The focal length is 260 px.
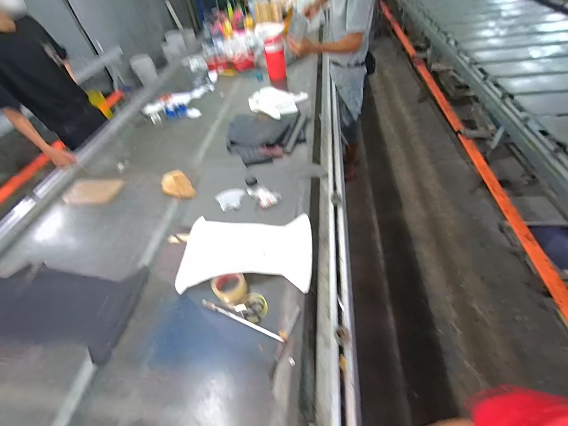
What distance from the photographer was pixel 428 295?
1.448m

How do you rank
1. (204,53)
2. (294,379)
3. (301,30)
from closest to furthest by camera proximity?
(294,379)
(301,30)
(204,53)

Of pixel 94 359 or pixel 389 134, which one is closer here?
pixel 94 359

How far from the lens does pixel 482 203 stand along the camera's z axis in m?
1.795

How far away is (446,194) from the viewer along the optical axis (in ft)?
6.012

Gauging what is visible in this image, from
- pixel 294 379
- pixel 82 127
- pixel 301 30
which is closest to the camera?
pixel 294 379

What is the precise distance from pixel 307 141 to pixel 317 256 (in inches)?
26.77

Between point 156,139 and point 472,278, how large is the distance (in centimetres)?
194.1

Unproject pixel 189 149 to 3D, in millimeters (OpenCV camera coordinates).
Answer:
(-496, -332, 1380)

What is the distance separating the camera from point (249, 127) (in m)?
1.432

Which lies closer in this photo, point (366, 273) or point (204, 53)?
point (366, 273)

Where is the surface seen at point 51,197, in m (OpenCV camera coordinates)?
(-1.074, -0.070, 1.219)

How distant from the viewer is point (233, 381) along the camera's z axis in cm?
68.0

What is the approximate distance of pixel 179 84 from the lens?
1807 mm

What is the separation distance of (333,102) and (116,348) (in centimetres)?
144.1

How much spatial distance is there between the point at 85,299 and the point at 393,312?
1.375 metres

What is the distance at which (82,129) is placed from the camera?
1477 mm

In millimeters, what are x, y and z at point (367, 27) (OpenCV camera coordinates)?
(410, -914, 1300)

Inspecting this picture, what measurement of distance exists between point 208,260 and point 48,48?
1.355 meters

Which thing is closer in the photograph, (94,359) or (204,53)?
(94,359)

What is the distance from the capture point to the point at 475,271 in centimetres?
150.9

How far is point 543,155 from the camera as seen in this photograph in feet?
3.405

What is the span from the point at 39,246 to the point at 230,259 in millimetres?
790
